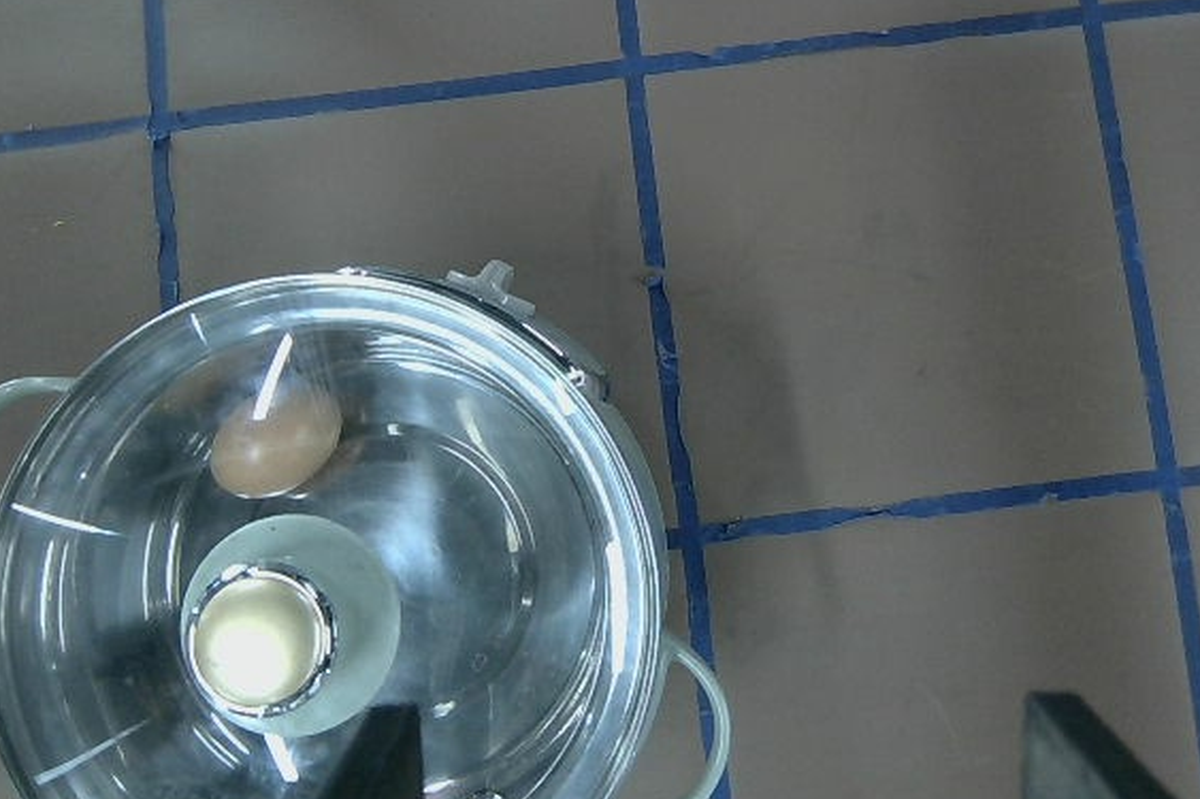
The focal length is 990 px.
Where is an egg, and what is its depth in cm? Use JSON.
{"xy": [276, 442], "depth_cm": 40.7}
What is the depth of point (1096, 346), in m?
0.485
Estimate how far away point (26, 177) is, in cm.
49.4
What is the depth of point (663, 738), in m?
0.468
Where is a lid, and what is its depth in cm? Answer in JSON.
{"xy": [331, 495], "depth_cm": 42.9}
